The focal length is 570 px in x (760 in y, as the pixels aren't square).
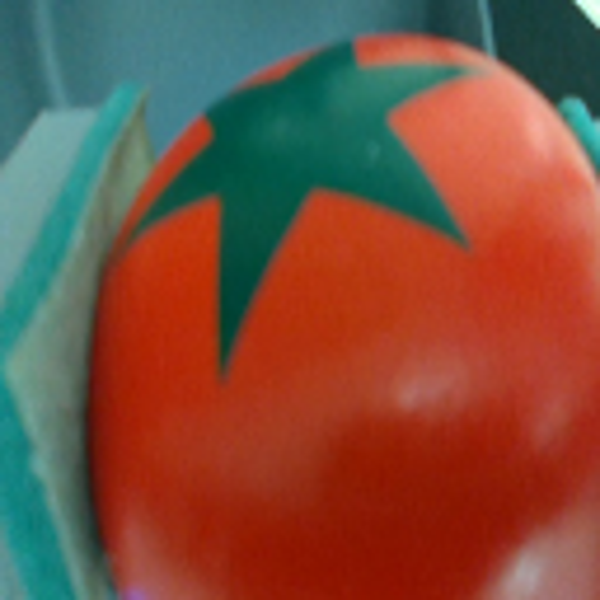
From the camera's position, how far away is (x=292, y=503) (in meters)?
0.044

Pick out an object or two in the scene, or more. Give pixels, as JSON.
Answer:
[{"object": "red tomato", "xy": [353, 353]}]

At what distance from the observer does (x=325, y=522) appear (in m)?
0.044
